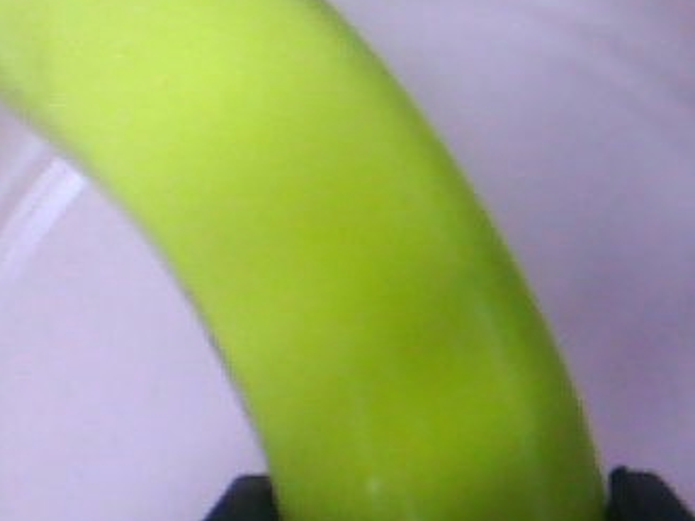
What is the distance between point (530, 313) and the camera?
103 millimetres

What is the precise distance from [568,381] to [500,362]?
0.037 feet

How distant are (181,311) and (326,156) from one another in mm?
109

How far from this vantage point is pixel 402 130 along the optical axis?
0.105m

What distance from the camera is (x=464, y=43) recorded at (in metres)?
0.198

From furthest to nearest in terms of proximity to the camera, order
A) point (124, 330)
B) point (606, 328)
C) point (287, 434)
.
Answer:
point (124, 330) → point (606, 328) → point (287, 434)

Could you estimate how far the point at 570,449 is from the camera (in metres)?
0.099

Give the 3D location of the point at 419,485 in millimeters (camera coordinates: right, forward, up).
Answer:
(6, 92, -20)

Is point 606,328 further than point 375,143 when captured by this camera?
Yes

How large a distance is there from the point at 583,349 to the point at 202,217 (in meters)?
0.097

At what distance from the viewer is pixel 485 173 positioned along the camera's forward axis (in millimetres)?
194

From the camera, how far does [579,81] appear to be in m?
0.188

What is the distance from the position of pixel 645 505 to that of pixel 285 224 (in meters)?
0.045

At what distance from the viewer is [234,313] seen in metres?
0.100

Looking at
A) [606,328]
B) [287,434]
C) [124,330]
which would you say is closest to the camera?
[287,434]

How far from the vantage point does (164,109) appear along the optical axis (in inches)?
4.09

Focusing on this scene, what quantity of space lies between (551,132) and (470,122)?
0.016 metres

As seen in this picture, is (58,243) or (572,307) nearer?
(572,307)

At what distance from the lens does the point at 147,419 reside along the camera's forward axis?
20.0 centimetres

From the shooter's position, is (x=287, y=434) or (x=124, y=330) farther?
(x=124, y=330)

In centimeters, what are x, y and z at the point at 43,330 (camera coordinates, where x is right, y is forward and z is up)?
(-5.8, 20.9, -1.4)

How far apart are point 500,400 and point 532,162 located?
10.3 centimetres

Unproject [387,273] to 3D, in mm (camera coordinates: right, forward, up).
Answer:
(4, 97, -1)
